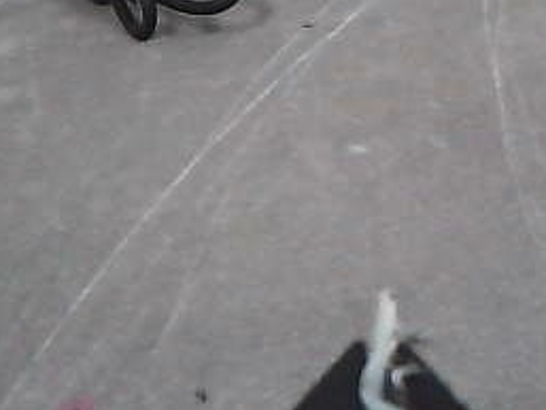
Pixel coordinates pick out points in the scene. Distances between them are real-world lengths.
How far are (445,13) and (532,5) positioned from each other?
44 mm

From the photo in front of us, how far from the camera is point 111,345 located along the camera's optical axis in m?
0.317

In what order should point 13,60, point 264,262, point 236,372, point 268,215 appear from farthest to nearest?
point 13,60 > point 268,215 > point 264,262 > point 236,372

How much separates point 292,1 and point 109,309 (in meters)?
0.247

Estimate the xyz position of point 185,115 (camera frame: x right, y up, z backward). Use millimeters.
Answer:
(-38, 40, -431)

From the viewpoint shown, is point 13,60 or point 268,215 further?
point 13,60

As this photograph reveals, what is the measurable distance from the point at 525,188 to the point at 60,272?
0.562ft

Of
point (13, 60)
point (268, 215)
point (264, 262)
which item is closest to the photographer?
point (264, 262)

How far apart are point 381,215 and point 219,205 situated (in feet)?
0.208

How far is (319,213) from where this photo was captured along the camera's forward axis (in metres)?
0.357

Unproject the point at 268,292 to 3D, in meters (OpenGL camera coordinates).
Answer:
(-0.001, -0.029, -0.325)

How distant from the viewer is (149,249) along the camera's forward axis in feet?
1.162

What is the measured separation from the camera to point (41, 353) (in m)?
0.318

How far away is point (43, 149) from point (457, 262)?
0.195m

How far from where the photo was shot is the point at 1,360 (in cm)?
31.9

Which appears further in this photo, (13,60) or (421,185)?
(13,60)

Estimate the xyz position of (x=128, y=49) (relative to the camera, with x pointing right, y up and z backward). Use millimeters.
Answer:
(-73, 79, -496)

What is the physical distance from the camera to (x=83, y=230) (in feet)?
1.215

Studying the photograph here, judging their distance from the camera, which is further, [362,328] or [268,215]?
[268,215]

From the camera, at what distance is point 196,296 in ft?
1.079

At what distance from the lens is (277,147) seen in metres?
0.399

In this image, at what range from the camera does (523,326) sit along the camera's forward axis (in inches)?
11.51

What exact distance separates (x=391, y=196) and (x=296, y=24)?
0.541 ft
